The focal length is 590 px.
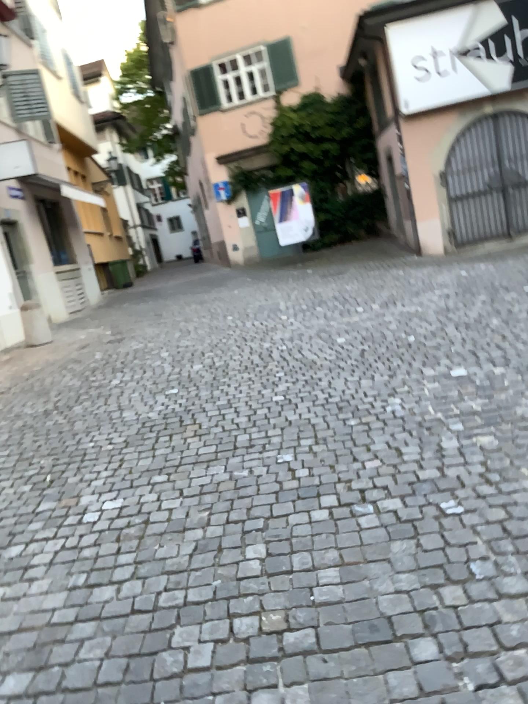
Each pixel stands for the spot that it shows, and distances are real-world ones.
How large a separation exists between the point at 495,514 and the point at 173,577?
1.33 metres

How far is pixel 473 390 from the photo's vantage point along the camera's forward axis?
12.8 ft

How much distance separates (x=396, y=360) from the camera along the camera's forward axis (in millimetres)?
4859

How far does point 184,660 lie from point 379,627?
25.5 inches

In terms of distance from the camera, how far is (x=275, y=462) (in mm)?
3350

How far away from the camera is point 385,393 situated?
163 inches

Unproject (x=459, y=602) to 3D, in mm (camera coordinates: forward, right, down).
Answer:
(1968, 653, 857)

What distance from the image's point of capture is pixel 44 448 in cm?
425

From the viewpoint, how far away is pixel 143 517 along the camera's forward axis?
9.71ft

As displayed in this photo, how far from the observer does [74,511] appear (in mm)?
3158

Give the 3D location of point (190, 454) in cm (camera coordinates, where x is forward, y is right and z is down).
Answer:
(369, -45, 68)

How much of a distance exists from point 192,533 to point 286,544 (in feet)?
1.57

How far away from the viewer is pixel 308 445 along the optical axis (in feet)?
11.5

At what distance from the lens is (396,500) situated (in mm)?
2680

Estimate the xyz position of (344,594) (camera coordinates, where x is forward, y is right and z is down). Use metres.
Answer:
(2.11, 0.29, 0.89)

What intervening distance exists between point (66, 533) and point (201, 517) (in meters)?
0.69

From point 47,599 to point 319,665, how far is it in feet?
3.96

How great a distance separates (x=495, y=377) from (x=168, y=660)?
2990mm
